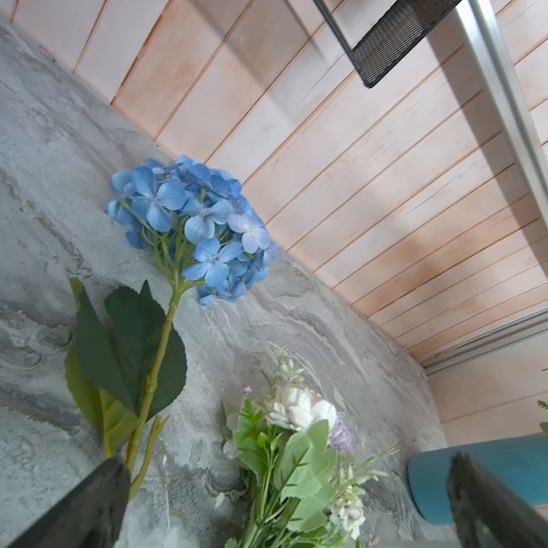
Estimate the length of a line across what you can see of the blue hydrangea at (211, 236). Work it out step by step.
True size ≈ 14.5 cm
Edge pixels: (134, 168), (260, 280)
Apparent size = sqrt((260 - 134)^2 + (280 - 168)^2) = 169 px
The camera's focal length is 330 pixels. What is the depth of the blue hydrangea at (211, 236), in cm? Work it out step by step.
Depth = focal length * true size / apparent size = 330 * 14.5 / 169 = 28.3 cm
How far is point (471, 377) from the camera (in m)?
0.83
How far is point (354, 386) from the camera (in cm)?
54.9
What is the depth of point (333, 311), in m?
0.62
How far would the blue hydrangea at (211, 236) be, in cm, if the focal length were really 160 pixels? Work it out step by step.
Depth = focal length * true size / apparent size = 160 * 14.5 / 169 = 13.7 cm
